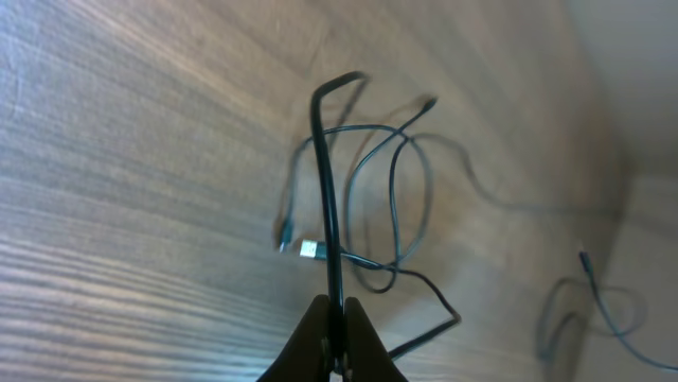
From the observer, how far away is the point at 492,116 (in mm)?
431

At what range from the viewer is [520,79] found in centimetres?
46.1

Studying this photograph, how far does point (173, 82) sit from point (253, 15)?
0.240ft

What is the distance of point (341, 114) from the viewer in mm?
292

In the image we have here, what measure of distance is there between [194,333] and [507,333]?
19.79 inches

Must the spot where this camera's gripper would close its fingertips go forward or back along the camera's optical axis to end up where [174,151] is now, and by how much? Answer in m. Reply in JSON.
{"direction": "forward", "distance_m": 0.123}

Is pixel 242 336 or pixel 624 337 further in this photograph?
pixel 624 337

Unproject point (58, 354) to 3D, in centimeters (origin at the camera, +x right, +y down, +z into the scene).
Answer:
(-16.3, 9.4, 19.7)

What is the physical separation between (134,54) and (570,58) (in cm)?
61.3

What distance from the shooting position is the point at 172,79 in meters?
0.211

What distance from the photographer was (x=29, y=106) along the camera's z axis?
174 millimetres

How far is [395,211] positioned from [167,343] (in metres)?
0.226

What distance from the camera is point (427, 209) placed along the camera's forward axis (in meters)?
0.381

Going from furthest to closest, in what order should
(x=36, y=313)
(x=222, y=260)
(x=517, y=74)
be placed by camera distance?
(x=517, y=74)
(x=222, y=260)
(x=36, y=313)

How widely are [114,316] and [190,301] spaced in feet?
0.146

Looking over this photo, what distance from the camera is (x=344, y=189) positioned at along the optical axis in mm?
306

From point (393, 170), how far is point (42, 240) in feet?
0.880

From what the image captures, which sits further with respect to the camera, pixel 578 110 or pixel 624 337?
pixel 624 337

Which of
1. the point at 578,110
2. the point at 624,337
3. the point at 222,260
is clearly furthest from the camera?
the point at 624,337

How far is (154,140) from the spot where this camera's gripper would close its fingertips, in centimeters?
17.4

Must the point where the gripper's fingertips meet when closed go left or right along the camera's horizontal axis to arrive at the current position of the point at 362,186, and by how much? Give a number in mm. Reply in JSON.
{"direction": "right", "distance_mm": 22}

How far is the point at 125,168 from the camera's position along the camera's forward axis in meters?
0.203

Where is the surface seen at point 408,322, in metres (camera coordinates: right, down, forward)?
(0.078, 0.147, 0.390)

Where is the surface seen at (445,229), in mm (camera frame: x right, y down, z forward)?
(124, 44, 405)

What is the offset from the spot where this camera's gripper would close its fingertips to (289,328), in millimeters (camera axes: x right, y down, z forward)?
(-42, 82, 197)

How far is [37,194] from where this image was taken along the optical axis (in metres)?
0.181
